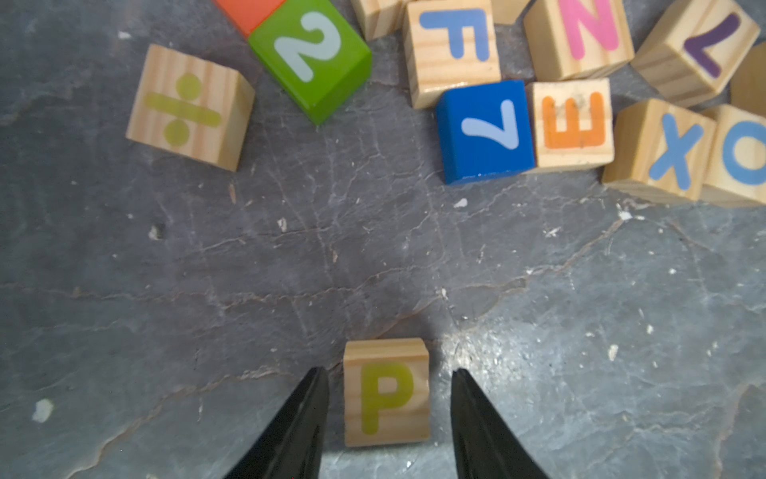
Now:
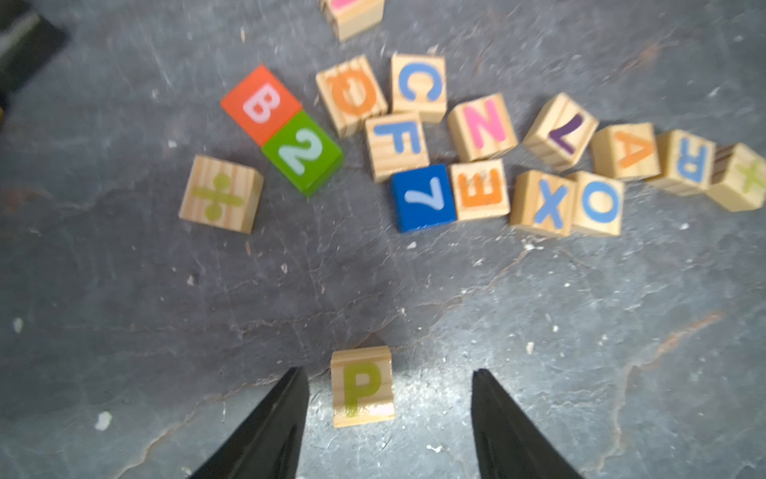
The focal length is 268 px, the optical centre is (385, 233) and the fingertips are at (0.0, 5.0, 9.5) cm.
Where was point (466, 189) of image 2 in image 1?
[553, 122]
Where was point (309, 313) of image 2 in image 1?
[316, 287]
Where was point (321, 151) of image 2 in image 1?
[338, 47]
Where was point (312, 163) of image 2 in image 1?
[325, 65]
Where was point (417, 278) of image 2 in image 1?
[466, 249]
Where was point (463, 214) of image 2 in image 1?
[546, 158]
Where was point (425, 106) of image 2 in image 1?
out of view
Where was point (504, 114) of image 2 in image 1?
[619, 8]
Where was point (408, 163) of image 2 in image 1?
[469, 76]
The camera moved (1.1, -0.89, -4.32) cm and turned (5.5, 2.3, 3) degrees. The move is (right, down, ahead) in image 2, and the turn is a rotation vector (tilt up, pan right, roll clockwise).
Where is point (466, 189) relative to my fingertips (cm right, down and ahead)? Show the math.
Match in image 1: (553, 122)
Lens distortion: small
Corrected for the turn = (553, 122) rotated by (-5.5, -2.3, -3) degrees = (528, 145)
Shift in x = 528 - 466 = 62 px
Pixels from centre = 528 - 385 = 143 px
Depth = (focal length * move right - pixels from centre * move ahead) / shift = (268 * 1.1 - 143 * (-4.32)) / 62 = (294.8 - (-617.76)) / 62 = 912.56 / 62 = 14.7 cm
Right of the camera ≈ 4.4 cm
Down from the camera ≈ -2.2 cm
Offset = (right, down, depth) - fingertips = (4.4, -2.2, 14.7) - (0.0, 5.0, 9.5) = (4.4, -7.2, 5.2) cm
Would closing now pinch that exact spot? no
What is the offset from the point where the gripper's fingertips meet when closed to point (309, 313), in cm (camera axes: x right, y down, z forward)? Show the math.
Match in image 1: (316, 287)
Lens distortion: small
Corrected for the turn = (316, 287) rotated by (-5.5, -2.3, -3) degrees = (306, 319)
Shift in y = 319 - 313 = 6 px, too small to triangulate
Depth by eye ≈ 14.4 cm
Right of the camera ≈ -4.1 cm
Down from the camera ≈ 4.0 cm
Offset = (right, down, depth) - fingertips = (-4.1, 4.0, 14.4) - (0.0, 5.0, 9.5) = (-4.1, -1.0, 4.9) cm
Would closing now pinch that exact spot? no
